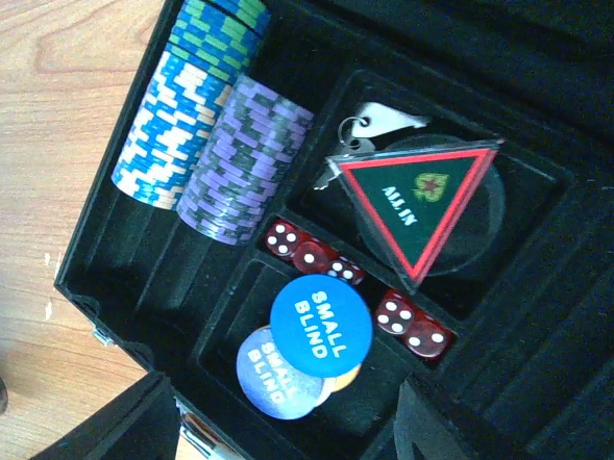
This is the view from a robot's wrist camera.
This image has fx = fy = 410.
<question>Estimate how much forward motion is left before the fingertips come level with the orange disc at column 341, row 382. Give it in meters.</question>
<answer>0.082 meters</answer>
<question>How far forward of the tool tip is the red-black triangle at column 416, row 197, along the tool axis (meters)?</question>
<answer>0.092 meters</answer>
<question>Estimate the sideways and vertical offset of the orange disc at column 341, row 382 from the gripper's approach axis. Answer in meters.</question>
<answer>0.027 meters to the right, 0.076 meters down</answer>
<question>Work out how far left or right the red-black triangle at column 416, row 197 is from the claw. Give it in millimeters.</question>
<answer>54 millimeters to the right</answer>
